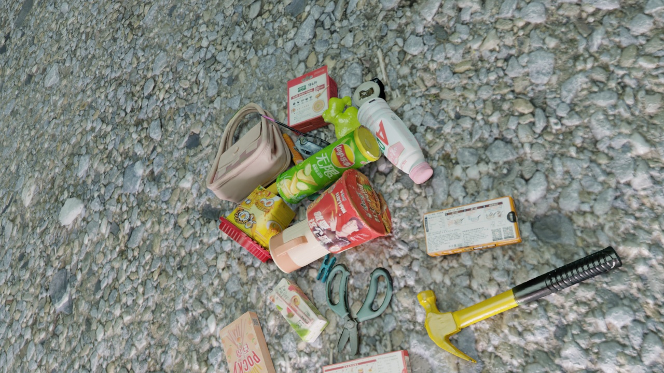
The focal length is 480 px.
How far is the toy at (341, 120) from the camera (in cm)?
99.4
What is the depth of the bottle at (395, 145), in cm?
91.4
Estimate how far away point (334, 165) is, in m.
0.896
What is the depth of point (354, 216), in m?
0.821
